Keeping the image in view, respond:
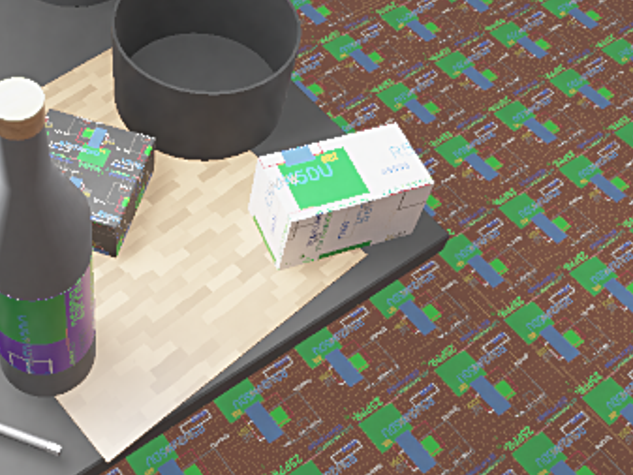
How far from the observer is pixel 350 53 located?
186.6 cm

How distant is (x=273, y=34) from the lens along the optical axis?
88.9cm

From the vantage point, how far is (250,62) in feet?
3.014

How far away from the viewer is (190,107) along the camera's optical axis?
2.565ft

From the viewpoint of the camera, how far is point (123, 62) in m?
0.783

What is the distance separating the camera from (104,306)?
749 millimetres

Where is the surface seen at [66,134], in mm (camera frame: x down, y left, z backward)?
(-88, 214, -778)

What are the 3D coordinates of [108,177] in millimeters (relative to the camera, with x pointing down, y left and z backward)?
(-49, 173, -761)

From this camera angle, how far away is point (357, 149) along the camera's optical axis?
2.580ft

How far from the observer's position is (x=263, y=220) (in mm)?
795

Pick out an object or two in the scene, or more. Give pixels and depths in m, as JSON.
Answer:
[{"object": "bottle", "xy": [34, 252], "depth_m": 0.540}, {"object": "box", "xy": [339, 196], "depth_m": 0.757}, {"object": "pot", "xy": [209, 45], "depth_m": 0.923}]
